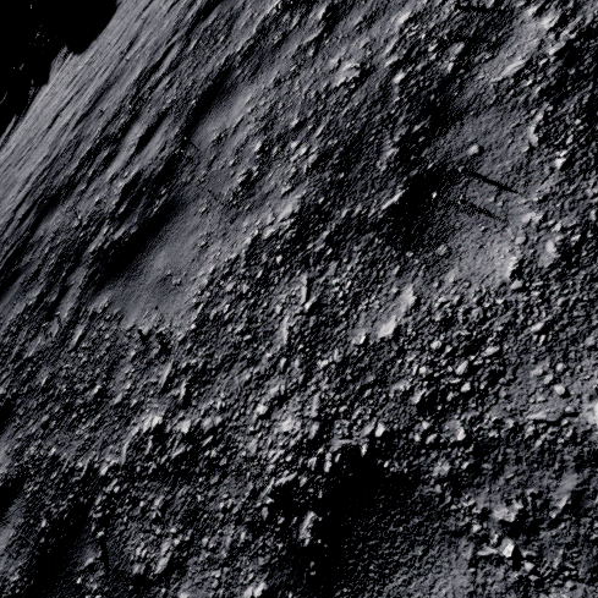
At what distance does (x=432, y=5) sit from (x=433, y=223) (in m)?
1.58

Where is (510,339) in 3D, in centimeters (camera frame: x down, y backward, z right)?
(14, -139, 71)

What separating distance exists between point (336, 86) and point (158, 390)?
2.34 meters

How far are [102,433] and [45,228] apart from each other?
185 inches

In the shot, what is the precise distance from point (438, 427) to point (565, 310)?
22.1 inches

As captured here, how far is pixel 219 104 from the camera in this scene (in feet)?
12.5

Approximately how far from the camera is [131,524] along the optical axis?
2.13 metres

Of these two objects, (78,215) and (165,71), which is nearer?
(78,215)

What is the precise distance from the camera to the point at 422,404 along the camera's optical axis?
1.47 meters

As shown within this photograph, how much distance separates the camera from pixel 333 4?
3213mm

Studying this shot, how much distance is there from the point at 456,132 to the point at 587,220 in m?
0.75

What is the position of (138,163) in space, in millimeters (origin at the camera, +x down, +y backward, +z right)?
(-1610, -4538, -1915)

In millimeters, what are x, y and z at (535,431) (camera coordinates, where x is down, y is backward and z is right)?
(403, -1242, 713)

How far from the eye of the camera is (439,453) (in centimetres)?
137

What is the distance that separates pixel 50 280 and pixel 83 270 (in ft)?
3.09

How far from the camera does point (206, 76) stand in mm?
4371

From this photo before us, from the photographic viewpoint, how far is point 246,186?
9.33 ft

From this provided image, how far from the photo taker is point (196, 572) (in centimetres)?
176

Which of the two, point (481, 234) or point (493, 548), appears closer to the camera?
point (493, 548)

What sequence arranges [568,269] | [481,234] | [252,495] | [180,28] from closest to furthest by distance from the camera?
[568,269] → [481,234] → [252,495] → [180,28]

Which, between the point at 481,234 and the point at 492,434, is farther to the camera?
the point at 481,234

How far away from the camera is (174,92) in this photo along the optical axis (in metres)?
4.84

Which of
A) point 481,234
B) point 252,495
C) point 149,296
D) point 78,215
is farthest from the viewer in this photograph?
point 78,215
